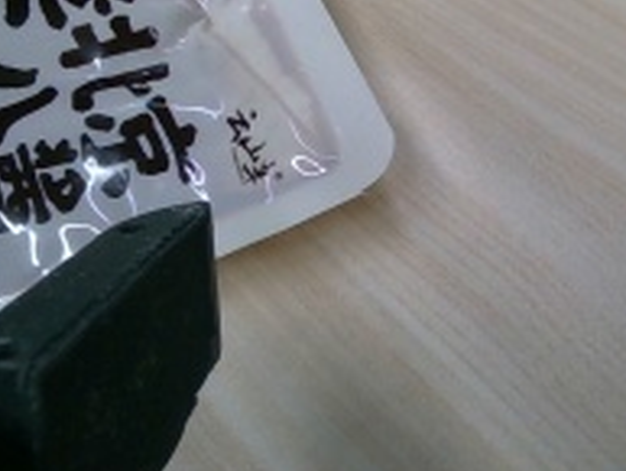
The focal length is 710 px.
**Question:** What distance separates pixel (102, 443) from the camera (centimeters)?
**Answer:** Roughly 6.9 centimeters.

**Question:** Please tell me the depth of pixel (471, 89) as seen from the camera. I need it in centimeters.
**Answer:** Roughly 14.3 centimeters.

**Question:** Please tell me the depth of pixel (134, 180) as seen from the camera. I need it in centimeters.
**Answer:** Roughly 13.4 centimeters.

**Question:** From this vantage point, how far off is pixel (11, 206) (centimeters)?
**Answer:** Roughly 13.3 centimeters.

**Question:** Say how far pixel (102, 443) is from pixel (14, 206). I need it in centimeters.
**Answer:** Roughly 7.5 centimeters.

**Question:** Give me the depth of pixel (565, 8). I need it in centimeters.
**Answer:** Roughly 14.8 centimeters.

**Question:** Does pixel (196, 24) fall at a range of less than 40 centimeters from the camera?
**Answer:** Yes.

